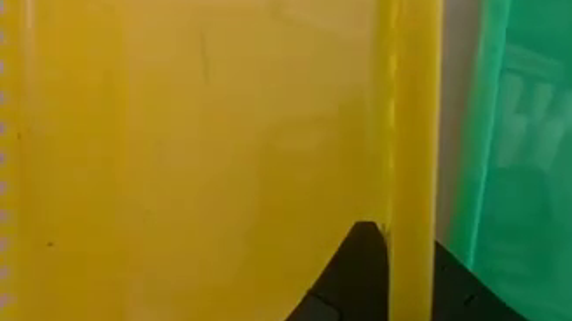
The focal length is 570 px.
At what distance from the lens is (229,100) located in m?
0.162

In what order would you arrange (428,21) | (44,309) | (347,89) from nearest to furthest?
(428,21) → (347,89) → (44,309)

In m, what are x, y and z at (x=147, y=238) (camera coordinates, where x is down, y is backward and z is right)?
(0.023, -0.170, -0.041)

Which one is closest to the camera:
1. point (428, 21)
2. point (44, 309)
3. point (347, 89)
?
point (428, 21)

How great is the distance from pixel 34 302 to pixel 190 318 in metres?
0.050

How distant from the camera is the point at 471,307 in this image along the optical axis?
6.8 centimetres

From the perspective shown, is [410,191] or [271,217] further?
[271,217]

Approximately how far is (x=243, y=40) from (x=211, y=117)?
0.078 ft

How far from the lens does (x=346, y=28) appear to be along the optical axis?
0.509 ft

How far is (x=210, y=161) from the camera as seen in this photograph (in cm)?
16.5

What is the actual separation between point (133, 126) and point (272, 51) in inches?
1.85

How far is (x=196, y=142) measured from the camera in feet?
0.541

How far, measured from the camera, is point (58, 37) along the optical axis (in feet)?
0.561

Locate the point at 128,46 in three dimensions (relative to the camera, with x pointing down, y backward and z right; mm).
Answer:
(-34, -167, -46)

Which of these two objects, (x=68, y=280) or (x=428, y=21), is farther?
(x=68, y=280)

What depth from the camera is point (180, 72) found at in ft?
0.539

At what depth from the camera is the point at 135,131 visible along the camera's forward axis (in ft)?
0.552

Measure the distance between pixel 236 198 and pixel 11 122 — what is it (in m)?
0.072

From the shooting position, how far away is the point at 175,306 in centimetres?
16.9

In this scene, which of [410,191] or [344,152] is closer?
[410,191]

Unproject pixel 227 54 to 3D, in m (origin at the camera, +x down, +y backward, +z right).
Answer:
(-0.030, -0.161, -0.016)

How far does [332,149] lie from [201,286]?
0.184ft

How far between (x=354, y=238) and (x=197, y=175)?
0.082 meters
